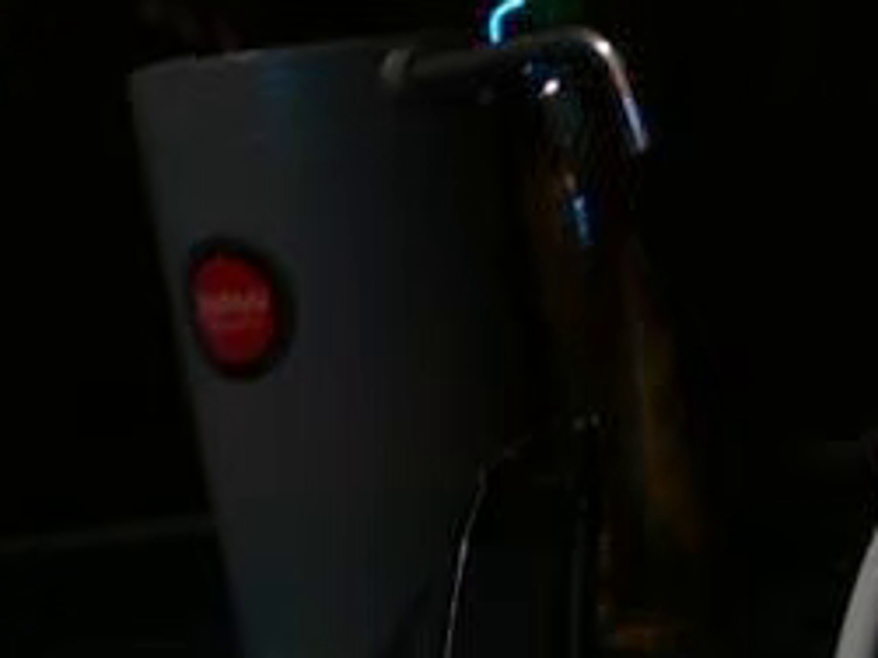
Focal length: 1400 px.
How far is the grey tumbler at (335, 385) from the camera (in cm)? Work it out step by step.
True size ≈ 11.7 cm
Edges: (198, 411), (521, 350)
Size in the image = √((521 − 198)² + (411 − 350)²) = 329 px
Depth = focal length × true size ÷ size in the image = 1400 × 11.7 ÷ 329 = 49.8 cm
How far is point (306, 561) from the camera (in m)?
0.49
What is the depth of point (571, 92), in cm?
53.3
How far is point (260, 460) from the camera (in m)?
0.49
